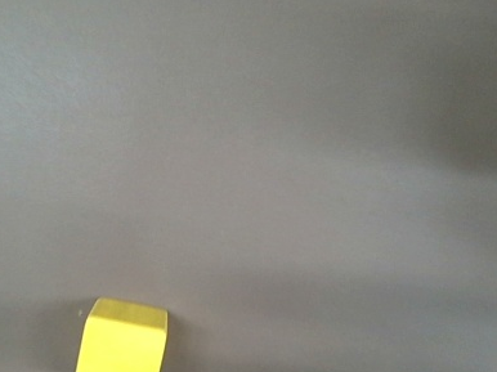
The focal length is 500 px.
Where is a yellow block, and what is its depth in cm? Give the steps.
Pixel: (126, 332)
Edges: (82, 344), (162, 359)
Size in pixels = √((162 − 82)² + (359 − 344)²) = 81 px
True size ≈ 5.0 cm
Depth = focal length × true size / size in pixels = 500 × 5.0 / 81 = 30.9 cm
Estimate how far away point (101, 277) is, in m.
0.347
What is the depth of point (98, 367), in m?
0.308
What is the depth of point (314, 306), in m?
0.352
